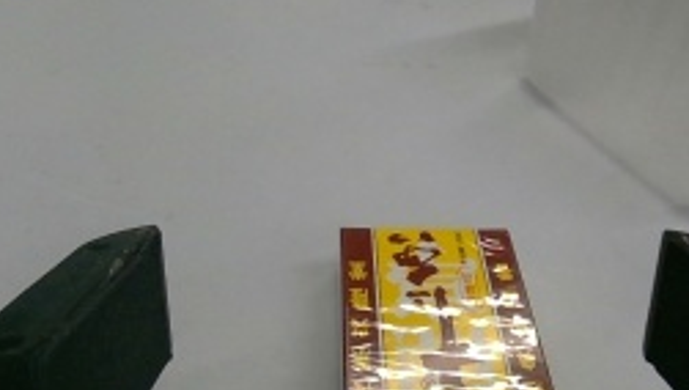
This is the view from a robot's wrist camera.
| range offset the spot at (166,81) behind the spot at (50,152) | 4.3 centimetres |
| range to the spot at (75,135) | 27.3 centimetres |
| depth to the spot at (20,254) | 22.2 centimetres |
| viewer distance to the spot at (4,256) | 22.1 centimetres |
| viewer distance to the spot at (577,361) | 19.8 centimetres |
